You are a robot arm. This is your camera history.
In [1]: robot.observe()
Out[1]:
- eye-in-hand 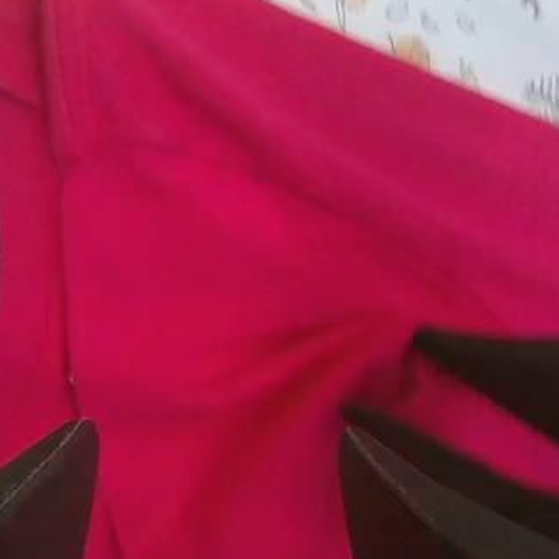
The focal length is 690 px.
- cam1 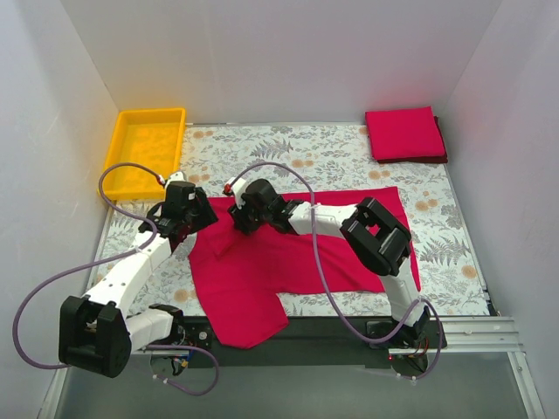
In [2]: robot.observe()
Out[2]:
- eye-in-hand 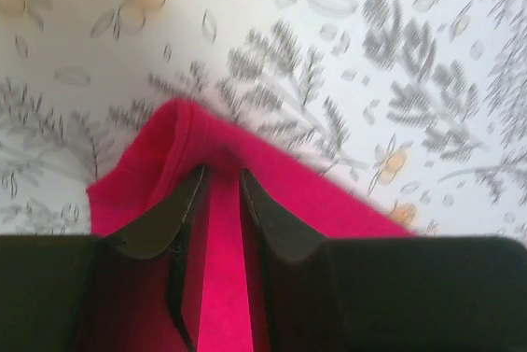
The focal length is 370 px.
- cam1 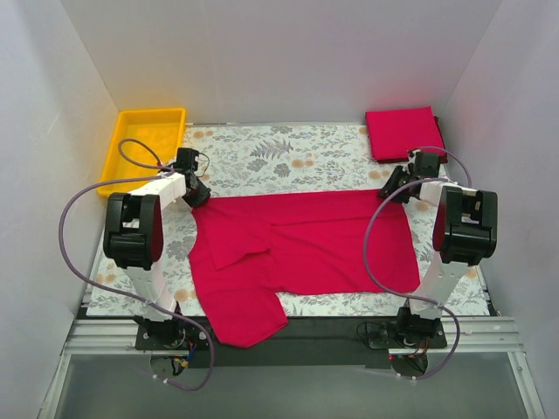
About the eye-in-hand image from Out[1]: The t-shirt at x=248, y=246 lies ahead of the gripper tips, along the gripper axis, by 10.3 cm.
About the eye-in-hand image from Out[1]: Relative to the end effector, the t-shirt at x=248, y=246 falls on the right.
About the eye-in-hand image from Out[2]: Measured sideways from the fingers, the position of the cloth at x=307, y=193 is 4.1 cm right.
